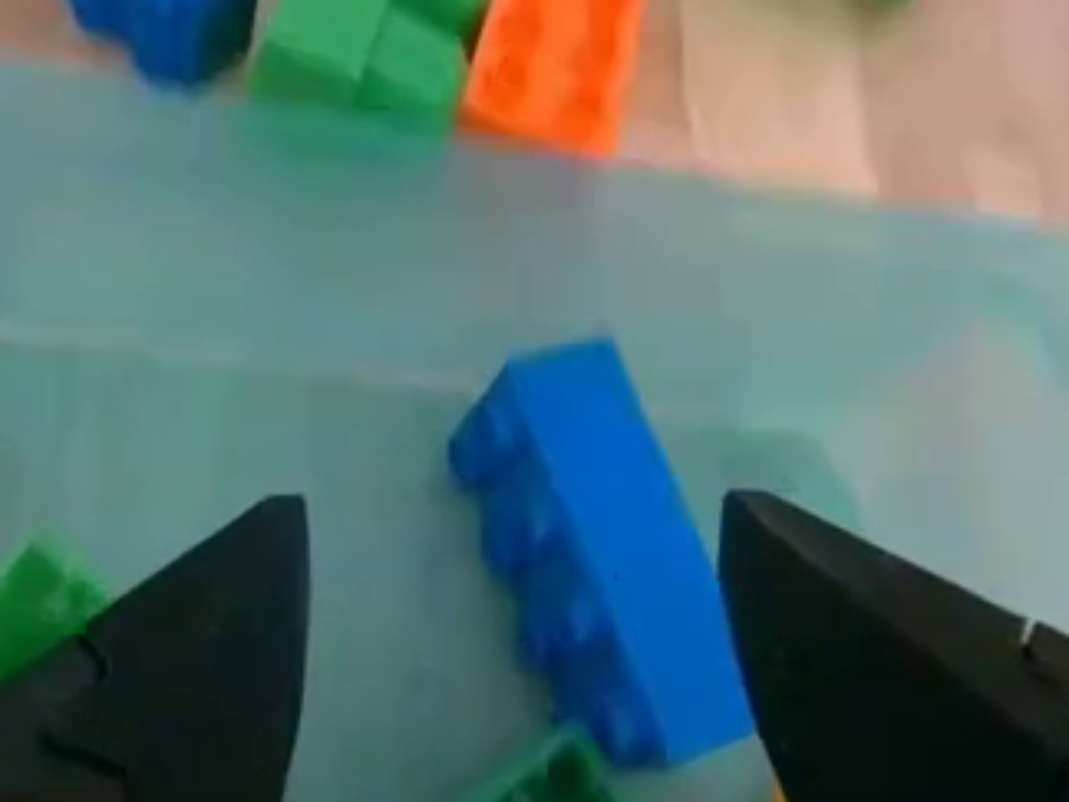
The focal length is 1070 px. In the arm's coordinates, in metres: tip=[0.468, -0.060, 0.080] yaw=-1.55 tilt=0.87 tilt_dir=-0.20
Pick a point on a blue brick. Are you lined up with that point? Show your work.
Blue brick: pixel (598, 546)
Spot straight below the gripper: (353, 676)
Error right in the picture ≈ 0.031 m
Error up in the picture ≈ 0.015 m
Picture right, in the arm's axes = (cos(yaw), sin(yaw)) = (cos(-1.55), sin(-1.55)) = (0.021, -1.000)
Picture up, in the arm's axes = (-sin(yaw), cos(yaw)) = (1.000, 0.021)
Move = error right × picture right + error up × picture up = 0.031 × (0.021, -1.000) + 0.015 × (1.000, 0.021) = (0.016, -0.031) m
Goal = tip + move = (0.468, -0.060) + (0.016, -0.031) = (0.484, -0.091) m
Length of the move = √(0.016² + (-0.031)²) = 0.035 m
Lined up (within 0.02 m)? 0.035 ≥ 0.02, so no
